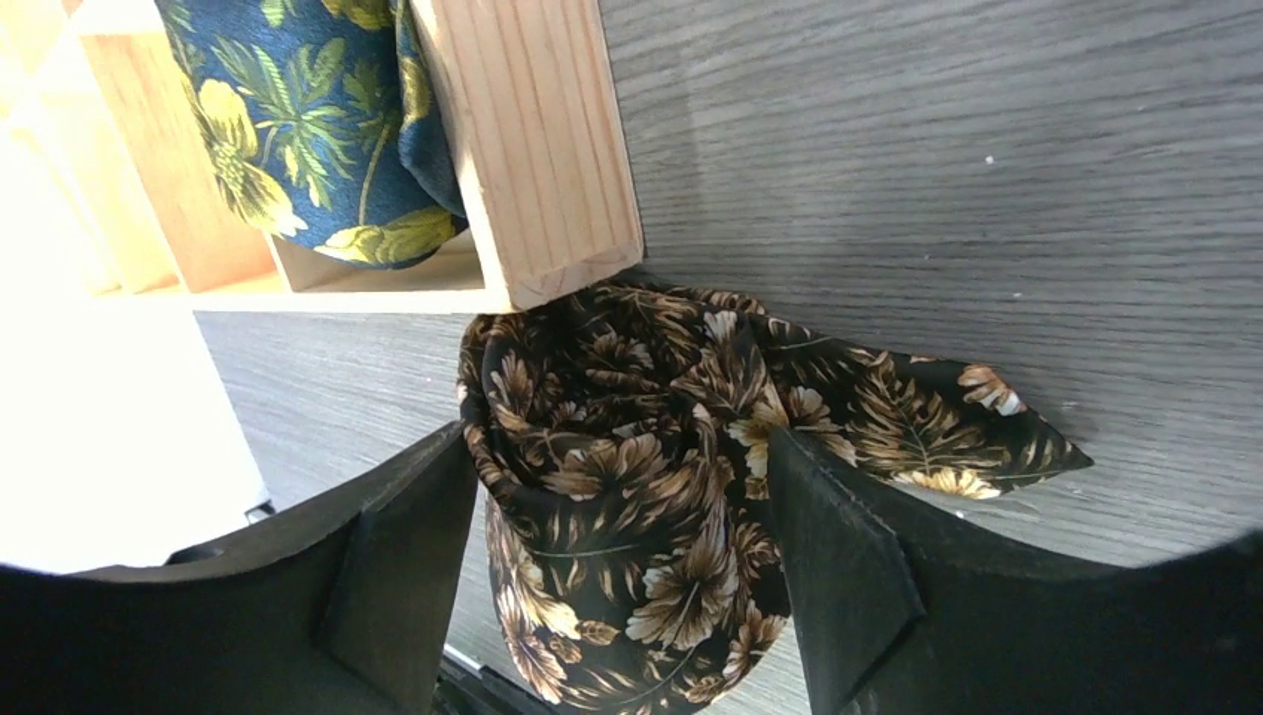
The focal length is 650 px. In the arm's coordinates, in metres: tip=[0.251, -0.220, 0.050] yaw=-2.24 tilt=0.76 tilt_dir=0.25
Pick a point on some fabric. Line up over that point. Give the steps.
Fabric: pixel (629, 386)
Going straight down, the gripper lands at: (620, 438)
Error right in the picture: about -0.008 m
Error up in the picture: about 0.005 m
Picture right, in the arm's axes = (cos(yaw), sin(yaw)) = (cos(-2.24), sin(-2.24)) = (-0.620, -0.784)
Picture up, in the arm's axes = (-sin(yaw), cos(yaw)) = (0.784, -0.620)
Move = error right * picture right + error up * picture up = -0.008 * (-0.620, -0.784) + 0.005 * (0.784, -0.620) = (0.009, 0.003) m
Target = tip + move = (0.251, -0.220) + (0.009, 0.003) = (0.260, -0.217) m
Distance to move = sqrt(0.009^2 + 0.003^2) = 0.009 m
Lined up before the move (within 0.02 m)? 0.009 < 0.02, so yes
